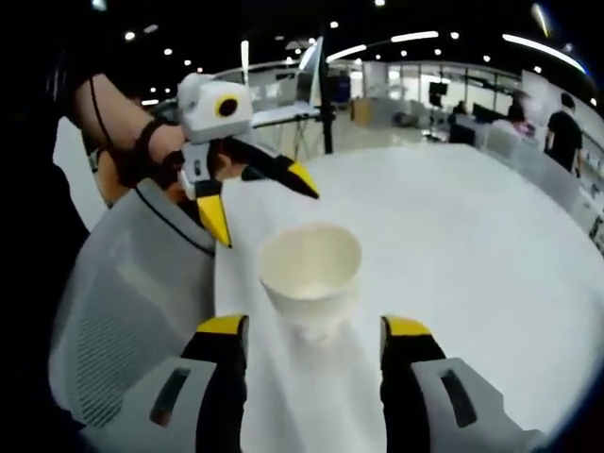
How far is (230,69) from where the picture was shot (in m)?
3.83

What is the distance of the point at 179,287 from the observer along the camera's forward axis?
0.22m

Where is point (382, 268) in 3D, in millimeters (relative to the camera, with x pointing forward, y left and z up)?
(255, -94, -53)

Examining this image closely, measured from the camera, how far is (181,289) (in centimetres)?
21.7

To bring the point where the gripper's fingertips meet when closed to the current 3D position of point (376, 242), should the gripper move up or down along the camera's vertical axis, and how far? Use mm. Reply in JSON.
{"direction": "up", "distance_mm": 36}

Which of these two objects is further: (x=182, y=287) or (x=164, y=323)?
(x=182, y=287)

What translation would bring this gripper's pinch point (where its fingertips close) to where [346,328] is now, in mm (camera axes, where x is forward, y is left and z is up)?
(67, -25, -52)

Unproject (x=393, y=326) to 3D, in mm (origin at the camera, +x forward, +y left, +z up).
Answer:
(90, -42, -51)

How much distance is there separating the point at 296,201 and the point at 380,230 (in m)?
0.18

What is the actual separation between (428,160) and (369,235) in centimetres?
47.3

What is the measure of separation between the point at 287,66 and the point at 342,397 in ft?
19.42

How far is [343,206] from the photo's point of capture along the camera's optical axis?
0.38m

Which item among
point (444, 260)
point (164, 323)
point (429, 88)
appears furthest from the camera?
point (429, 88)

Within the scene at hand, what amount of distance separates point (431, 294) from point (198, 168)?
1.013 ft

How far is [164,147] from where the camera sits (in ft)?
0.64

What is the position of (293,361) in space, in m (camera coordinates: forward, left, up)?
(0.169, 0.020, -0.134)

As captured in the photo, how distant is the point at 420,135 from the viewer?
3.94m

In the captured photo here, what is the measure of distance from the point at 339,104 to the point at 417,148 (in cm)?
465.6

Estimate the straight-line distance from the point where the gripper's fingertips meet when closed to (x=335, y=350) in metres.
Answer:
0.09

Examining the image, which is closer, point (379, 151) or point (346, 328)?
point (346, 328)

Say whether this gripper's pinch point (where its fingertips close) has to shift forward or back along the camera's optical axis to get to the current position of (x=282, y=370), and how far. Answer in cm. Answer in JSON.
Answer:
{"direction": "forward", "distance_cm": 3.4}

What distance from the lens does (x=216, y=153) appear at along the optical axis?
21.8 centimetres

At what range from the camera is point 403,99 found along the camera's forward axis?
3674mm

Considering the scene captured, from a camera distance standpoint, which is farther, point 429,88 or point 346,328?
point 429,88

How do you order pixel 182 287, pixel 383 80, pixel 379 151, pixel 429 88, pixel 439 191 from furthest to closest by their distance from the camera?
pixel 383 80
pixel 429 88
pixel 379 151
pixel 439 191
pixel 182 287

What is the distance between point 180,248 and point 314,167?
416mm

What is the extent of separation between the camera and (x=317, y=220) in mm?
350
